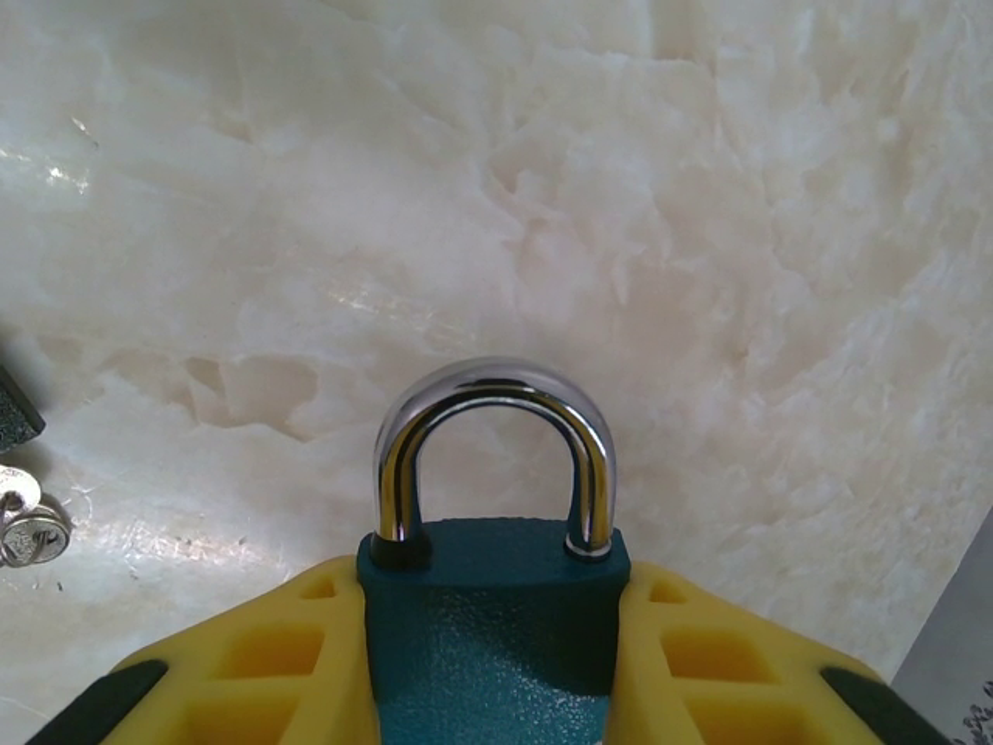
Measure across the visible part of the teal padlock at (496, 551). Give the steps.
Real size: about 3.9 cm
Edges: (359, 551), (626, 551)
Size in pixels = 626 - 359 = 267 px
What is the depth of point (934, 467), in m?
0.430
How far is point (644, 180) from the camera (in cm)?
23.6
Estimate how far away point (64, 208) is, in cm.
15.5
